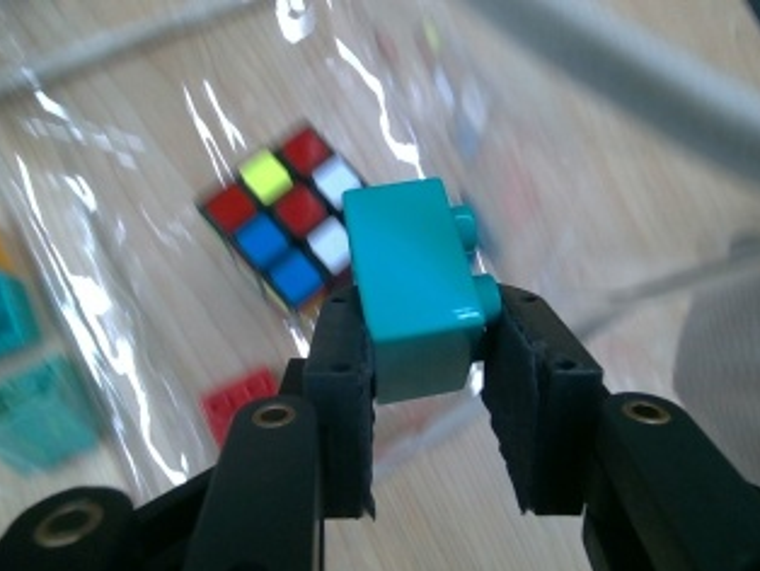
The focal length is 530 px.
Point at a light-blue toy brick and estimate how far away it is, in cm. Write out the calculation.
Position in the image: (35, 417)
Endpoints: (12, 376), (55, 463)
Span in the image = √((55 - 12)² + (463 - 376)²) = 97 px
Actual span ≈ 3.9 cm
Depth = focal length × actual span / span in the image = 530 × 3.9 / 97 = 21.3 cm
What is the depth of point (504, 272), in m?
0.268
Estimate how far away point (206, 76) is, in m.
0.264
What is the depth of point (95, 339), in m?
0.233
